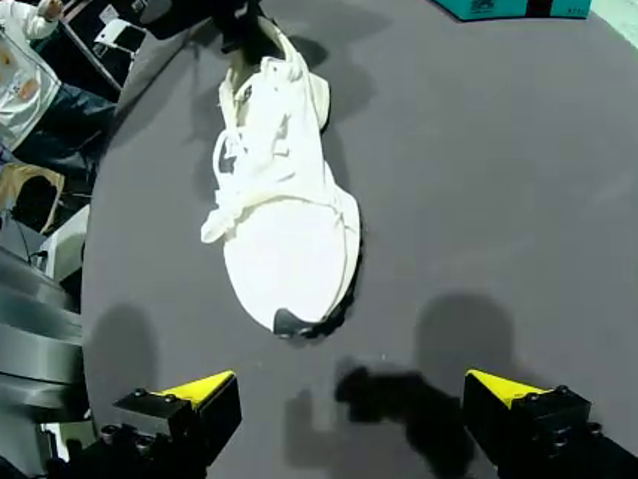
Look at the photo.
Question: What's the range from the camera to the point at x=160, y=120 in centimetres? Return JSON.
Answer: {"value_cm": 42.6}

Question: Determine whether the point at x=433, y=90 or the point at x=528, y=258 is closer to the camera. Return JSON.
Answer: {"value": "point at x=528, y=258"}

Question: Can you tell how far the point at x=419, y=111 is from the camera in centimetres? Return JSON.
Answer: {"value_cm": 29.6}

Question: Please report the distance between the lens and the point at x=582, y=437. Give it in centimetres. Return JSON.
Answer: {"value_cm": 4.4}

